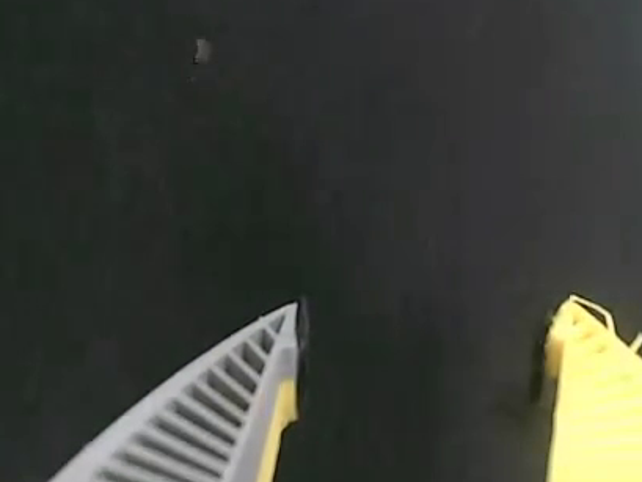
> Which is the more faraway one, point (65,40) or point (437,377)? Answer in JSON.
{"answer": "point (437,377)"}
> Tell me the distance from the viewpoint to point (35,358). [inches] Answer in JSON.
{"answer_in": 6.2}
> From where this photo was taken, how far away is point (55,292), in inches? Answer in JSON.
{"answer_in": 6.4}
